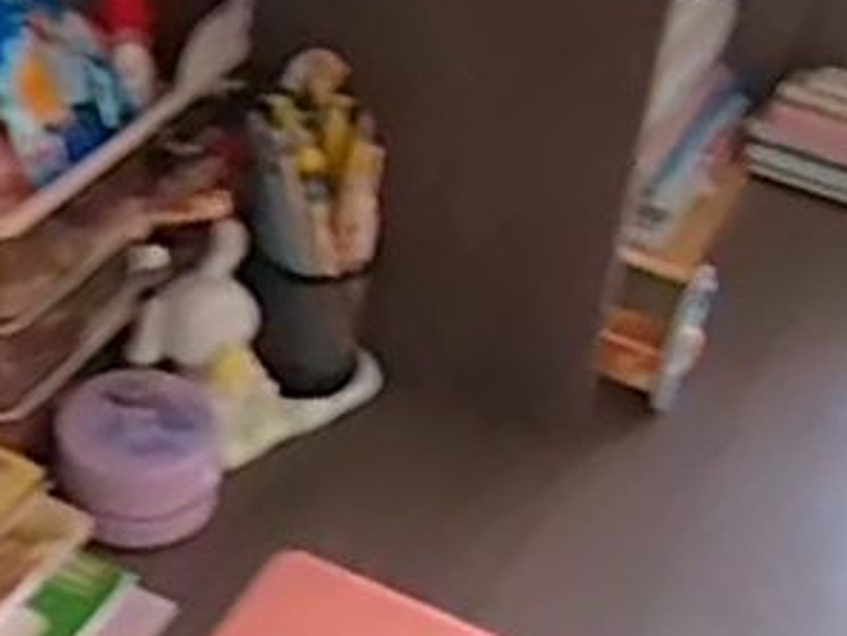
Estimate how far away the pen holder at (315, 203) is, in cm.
89.4
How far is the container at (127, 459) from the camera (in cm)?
84.4
